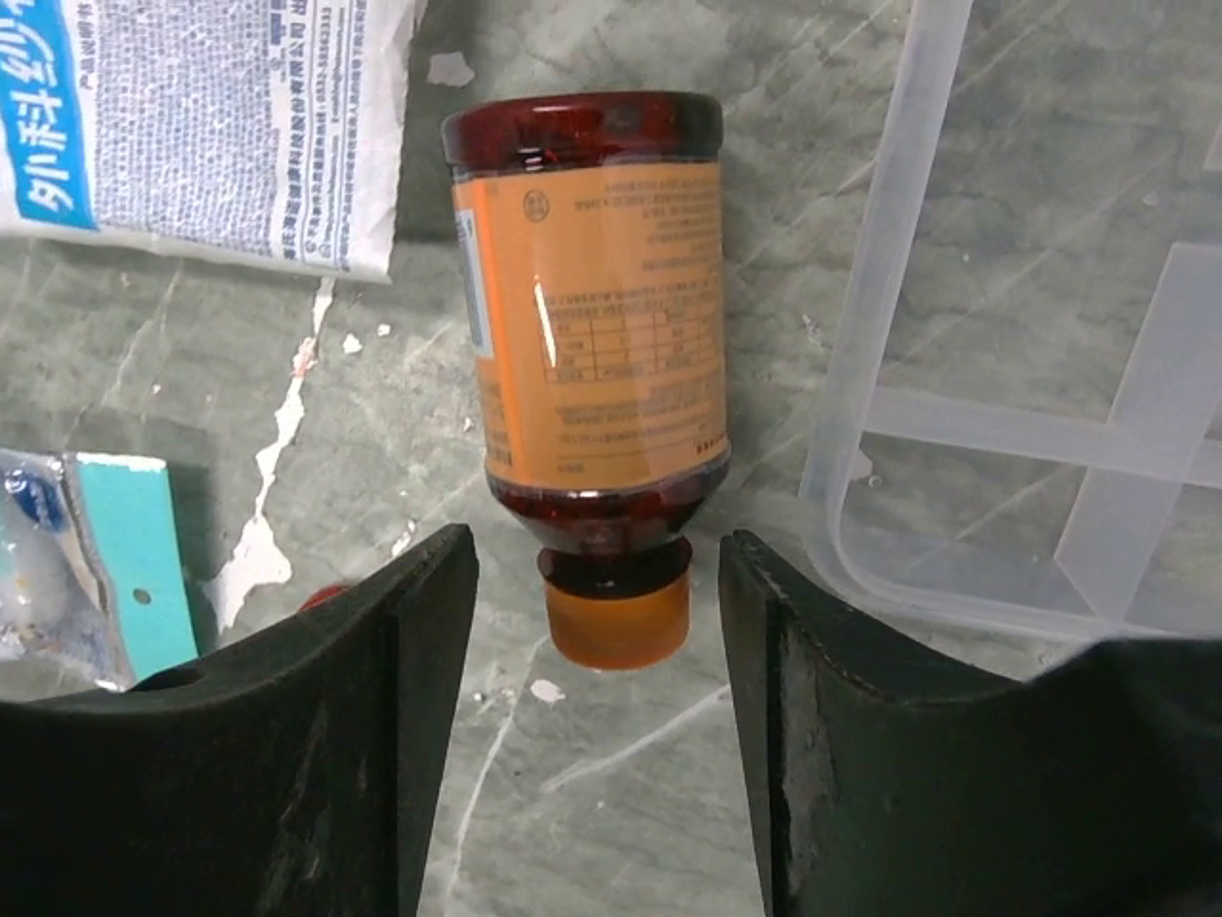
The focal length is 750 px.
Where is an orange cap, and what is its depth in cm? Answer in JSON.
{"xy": [638, 631], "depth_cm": 13.8}
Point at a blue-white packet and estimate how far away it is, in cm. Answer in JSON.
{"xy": [90, 568], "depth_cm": 18.3}
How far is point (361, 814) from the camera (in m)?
0.088
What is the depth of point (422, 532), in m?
0.178
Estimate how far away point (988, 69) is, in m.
0.130
